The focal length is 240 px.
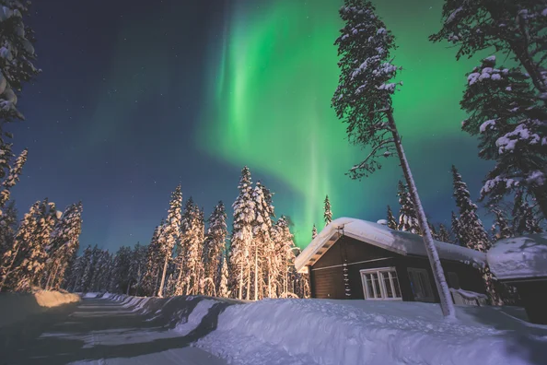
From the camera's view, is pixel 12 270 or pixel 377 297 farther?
pixel 12 270

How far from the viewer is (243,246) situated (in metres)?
30.9

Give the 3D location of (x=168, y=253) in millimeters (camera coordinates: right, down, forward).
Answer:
(-16384, 10971, 36787)

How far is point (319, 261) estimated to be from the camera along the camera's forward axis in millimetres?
19544

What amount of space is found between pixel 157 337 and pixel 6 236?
157 feet

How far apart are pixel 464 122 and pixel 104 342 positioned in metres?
17.9

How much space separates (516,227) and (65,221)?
61081 mm

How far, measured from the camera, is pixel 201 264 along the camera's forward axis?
4581 cm

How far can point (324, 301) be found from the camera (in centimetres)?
1032

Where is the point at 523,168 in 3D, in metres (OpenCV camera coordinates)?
(9.91, -0.56, 9.31)

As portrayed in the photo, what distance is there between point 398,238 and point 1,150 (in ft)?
72.5

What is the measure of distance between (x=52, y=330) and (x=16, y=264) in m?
30.2

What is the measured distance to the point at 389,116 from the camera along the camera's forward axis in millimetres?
11461

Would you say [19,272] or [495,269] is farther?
[19,272]

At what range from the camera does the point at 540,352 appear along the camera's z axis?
3.60 m

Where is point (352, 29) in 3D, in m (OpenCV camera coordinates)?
(4.17, -8.05, 12.45)

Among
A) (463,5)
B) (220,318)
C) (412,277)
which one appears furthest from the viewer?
(412,277)

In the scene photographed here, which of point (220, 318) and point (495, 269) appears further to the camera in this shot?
point (220, 318)

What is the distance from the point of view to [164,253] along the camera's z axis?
3745 cm

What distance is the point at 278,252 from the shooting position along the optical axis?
141 ft

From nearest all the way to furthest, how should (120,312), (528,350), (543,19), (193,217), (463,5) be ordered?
(528,350) → (543,19) → (463,5) → (120,312) → (193,217)

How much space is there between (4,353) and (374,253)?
1720cm

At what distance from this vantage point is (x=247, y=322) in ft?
32.9
